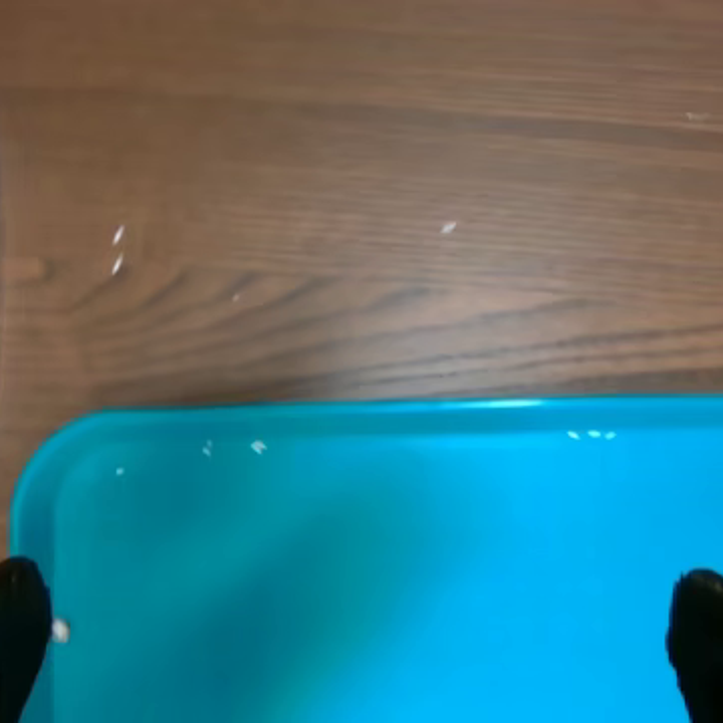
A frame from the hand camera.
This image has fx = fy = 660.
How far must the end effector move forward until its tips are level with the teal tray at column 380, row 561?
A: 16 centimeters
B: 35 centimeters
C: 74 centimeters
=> A
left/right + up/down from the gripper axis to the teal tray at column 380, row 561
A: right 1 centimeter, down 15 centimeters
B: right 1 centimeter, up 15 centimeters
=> A
